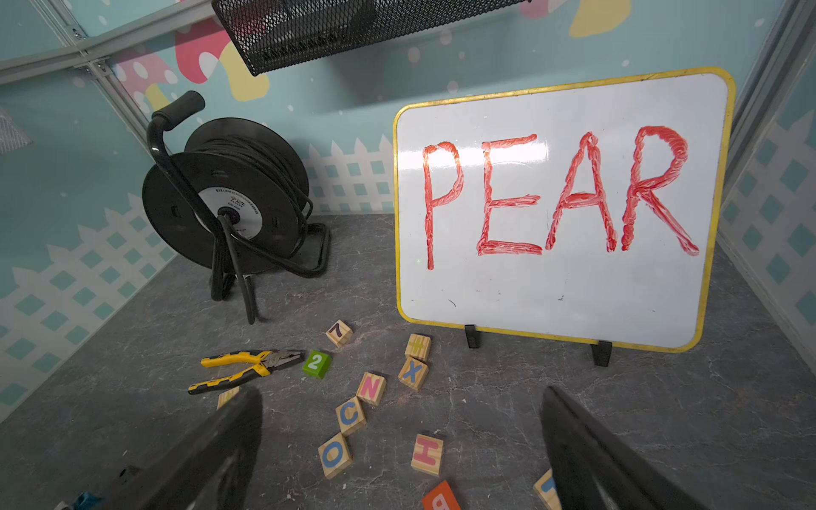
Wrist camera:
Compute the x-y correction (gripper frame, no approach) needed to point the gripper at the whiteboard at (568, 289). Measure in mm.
Right 202 mm, down 112 mm.

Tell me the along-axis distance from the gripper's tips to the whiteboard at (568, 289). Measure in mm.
231 mm.

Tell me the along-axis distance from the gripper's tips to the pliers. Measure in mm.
252 mm.

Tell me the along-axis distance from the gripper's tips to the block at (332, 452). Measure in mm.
134 mm.

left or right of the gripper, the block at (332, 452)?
Left.

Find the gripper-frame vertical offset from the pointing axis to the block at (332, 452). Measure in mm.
Down 259 mm.

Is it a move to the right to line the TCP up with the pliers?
No.

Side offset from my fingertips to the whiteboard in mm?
Right 202 mm.

